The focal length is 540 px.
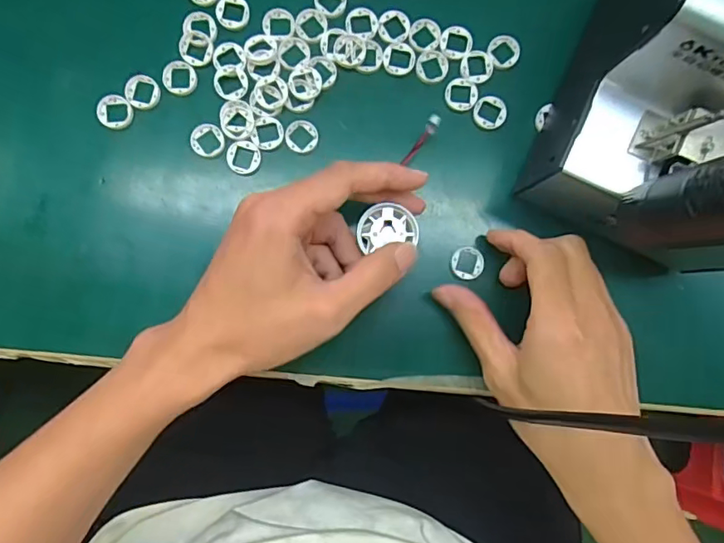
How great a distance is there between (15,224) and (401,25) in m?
0.287

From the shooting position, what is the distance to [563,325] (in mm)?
288

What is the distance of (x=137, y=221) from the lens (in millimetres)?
357

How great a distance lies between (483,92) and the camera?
1.195ft

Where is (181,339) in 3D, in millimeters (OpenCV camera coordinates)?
(-96, 36, 286)

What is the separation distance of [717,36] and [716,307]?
23.7 centimetres

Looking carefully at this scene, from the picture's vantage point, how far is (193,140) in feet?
1.164

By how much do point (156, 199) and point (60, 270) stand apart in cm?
7.8

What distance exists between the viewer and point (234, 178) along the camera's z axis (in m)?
0.357

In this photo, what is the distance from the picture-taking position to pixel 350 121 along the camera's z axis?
0.364 meters

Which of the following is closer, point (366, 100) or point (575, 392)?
point (575, 392)

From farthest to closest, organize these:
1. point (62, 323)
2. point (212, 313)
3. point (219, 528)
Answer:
point (219, 528), point (62, 323), point (212, 313)

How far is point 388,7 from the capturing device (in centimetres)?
36.7

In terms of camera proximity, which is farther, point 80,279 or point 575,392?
point 80,279

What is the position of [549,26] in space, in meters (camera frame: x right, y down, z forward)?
(0.133, -0.174, 0.383)

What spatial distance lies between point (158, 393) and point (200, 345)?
0.034 m

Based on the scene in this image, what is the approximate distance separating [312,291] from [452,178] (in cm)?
14.2

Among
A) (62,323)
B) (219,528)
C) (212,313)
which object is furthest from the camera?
(219,528)

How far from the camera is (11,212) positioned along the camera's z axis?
35.3cm

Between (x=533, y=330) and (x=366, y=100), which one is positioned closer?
(x=533, y=330)

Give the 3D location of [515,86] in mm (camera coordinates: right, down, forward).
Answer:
(104, -125, 366)

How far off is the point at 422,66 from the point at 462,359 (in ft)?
0.654

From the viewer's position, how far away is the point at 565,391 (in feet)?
0.944
